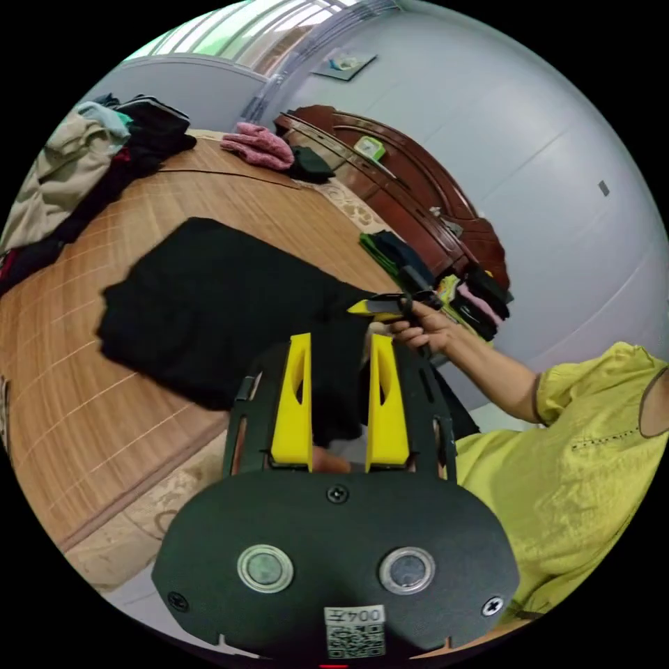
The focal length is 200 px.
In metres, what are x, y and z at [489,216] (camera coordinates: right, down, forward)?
(0.996, -0.808, 0.892)

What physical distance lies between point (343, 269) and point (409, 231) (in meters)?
0.734

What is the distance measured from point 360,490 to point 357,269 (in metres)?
0.681

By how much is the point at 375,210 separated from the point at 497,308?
2.959ft

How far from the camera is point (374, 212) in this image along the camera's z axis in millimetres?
1033

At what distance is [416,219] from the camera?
0.999m

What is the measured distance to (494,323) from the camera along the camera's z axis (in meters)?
0.805

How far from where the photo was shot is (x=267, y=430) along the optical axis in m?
0.068

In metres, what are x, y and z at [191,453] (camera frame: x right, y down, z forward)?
(-0.162, 0.126, 0.162)

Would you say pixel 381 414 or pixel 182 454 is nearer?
pixel 381 414

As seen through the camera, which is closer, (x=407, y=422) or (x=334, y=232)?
(x=407, y=422)

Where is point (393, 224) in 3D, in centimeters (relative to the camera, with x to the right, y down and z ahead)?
(34.3, -70.6, 104.6)

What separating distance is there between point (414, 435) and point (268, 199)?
785 millimetres

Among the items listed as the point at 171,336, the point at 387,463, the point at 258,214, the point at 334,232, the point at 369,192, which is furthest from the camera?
the point at 369,192

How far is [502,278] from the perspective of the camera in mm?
957

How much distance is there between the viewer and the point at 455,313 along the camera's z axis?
0.840 meters

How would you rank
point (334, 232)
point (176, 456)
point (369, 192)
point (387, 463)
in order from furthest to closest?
point (369, 192)
point (334, 232)
point (176, 456)
point (387, 463)

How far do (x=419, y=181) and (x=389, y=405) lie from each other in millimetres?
1509

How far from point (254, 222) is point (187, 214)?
0.184 m

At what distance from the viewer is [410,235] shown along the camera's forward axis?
103.3 cm

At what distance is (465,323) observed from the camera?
84.3cm

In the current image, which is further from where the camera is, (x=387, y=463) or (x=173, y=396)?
(x=173, y=396)

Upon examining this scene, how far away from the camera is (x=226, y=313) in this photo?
0.808 ft
